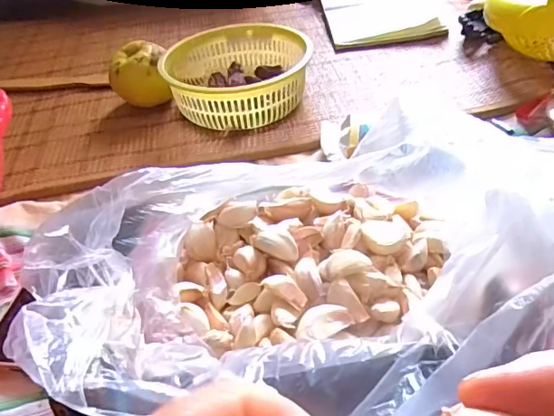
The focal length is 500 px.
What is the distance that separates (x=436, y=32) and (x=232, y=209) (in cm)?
38.7

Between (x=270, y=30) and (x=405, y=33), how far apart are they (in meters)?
0.174

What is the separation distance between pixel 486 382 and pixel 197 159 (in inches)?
14.71

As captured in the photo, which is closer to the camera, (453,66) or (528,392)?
(528,392)

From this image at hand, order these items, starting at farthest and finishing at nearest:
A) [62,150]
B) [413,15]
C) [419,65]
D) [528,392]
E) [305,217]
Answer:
[413,15] > [419,65] > [62,150] > [305,217] > [528,392]

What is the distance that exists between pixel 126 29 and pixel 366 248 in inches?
22.11

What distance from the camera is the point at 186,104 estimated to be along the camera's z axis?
1.664 feet

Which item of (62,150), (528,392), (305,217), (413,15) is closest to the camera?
(528,392)

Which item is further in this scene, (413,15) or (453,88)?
(413,15)

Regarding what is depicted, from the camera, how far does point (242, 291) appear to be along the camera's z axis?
0.339 m

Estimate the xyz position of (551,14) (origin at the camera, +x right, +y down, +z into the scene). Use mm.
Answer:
(248, -175, 456)

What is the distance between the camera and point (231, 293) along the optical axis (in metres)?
0.340

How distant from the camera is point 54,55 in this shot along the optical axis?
69.1cm

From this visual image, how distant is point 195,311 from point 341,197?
0.456 ft

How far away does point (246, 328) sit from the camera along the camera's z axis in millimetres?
297

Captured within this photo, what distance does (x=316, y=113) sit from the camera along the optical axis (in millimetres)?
508

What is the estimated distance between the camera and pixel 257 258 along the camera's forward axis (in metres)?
0.341

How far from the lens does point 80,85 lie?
610 millimetres

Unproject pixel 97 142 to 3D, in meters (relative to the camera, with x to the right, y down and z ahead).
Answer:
(-0.183, -0.067, 0.514)

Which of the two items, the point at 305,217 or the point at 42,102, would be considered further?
the point at 42,102

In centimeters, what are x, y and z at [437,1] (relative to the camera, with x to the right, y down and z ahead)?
(21.3, -27.4, 66.9)

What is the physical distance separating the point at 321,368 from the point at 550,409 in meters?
0.103

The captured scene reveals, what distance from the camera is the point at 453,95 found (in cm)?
50.5
